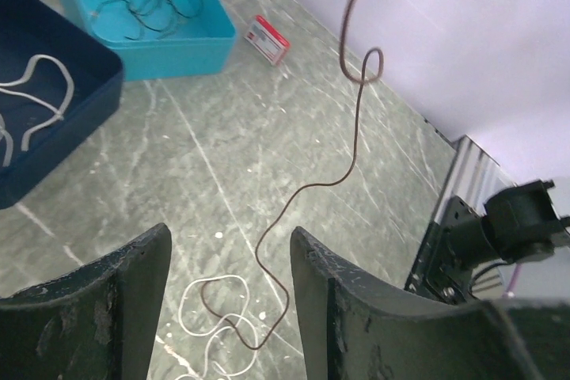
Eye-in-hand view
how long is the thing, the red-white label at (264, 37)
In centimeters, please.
It measures roughly 7.0 cm.
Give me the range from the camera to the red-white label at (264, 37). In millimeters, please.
I'd estimate 519 mm.
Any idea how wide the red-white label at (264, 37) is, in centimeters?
3.9 cm, roughly.
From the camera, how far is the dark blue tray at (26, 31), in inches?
It's about 14.7 in away.
